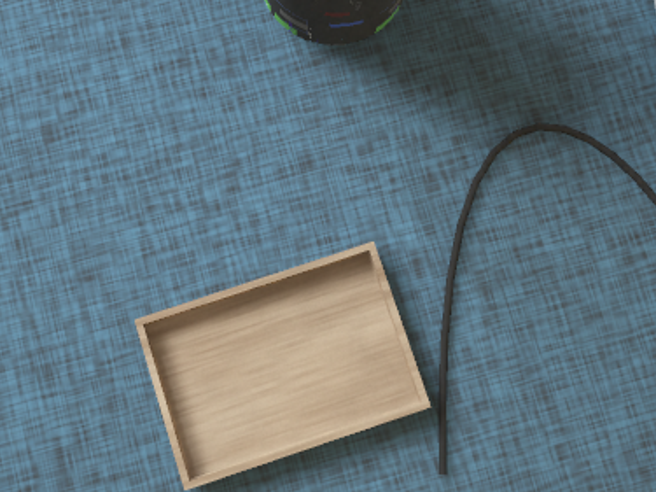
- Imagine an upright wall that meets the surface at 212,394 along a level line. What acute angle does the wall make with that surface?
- 90 deg
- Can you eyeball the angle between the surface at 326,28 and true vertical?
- 0 deg
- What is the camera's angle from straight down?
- 7 deg
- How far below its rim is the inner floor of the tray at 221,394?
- 0.4 inches
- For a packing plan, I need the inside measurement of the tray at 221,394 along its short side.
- 2.9 inches
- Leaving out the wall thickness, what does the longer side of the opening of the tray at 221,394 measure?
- 4.3 inches
